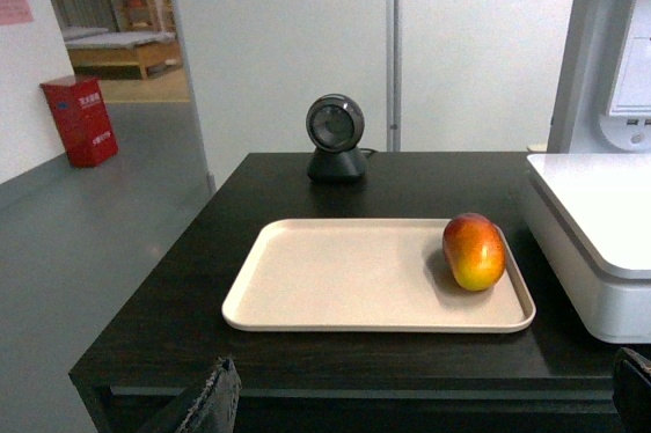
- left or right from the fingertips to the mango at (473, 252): right
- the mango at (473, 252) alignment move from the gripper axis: 8.4 cm to the right, 15.9 cm down
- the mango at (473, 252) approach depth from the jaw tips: 32.6 cm
